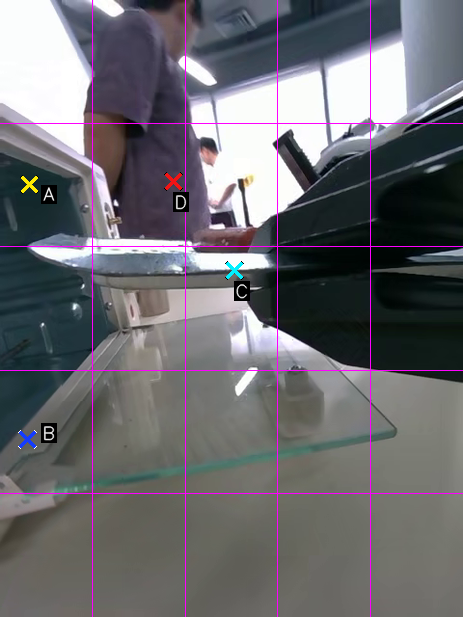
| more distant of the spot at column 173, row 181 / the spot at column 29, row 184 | The spot at column 173, row 181. |
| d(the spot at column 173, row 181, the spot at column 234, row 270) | 36 inches. |
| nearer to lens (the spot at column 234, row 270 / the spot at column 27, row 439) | The spot at column 234, row 270. |
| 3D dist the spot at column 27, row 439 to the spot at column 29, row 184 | 10 inches. |
